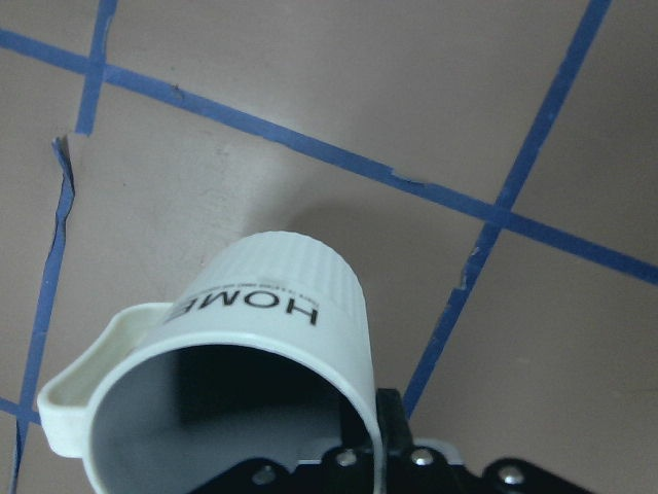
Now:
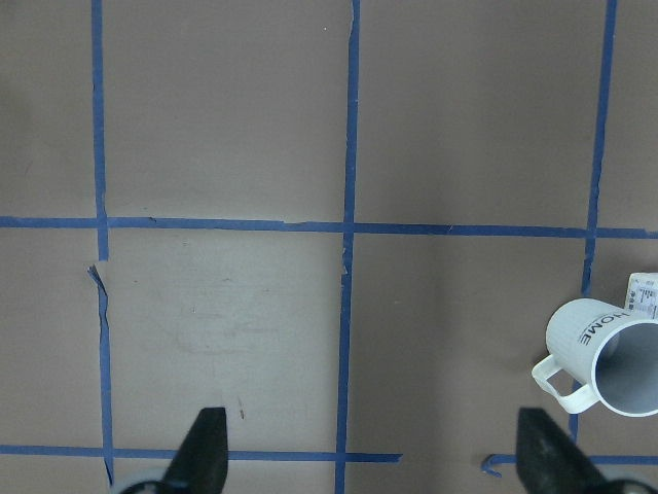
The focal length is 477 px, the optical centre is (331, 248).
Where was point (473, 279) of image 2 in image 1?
out of view
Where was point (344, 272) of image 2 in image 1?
[461, 286]
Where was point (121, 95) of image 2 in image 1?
out of view
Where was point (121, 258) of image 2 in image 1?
[111, 140]
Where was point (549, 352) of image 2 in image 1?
out of view
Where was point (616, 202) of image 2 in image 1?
out of view
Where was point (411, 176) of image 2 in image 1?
[644, 166]
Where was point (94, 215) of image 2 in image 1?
[85, 52]
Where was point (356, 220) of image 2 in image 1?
[515, 209]
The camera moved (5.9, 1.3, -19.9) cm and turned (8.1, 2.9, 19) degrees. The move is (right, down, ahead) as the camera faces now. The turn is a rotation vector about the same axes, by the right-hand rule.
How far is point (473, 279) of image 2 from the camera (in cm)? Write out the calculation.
In image 1: out of view, so can't triangulate
Depth by eye: about 48.0 cm
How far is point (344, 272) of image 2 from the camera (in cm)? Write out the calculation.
In image 1: (461, 286)
Lens distortion: small
Corrected for the turn = (461, 286) rotated by (-8.1, -2.9, -19) degrees = (454, 312)
Disparity in x = 454 - 344 = 110 px
Pixels from centre = 454 - 331 = 123 px
Depth = (focal length * move right - pixels from centre * move ahead) / disparity = (477 * 5.9 - 123 * (-19.9)) / 110 = (2814.3 - (-2447.7)) / 110 = 5262 / 110 = 47.8 cm
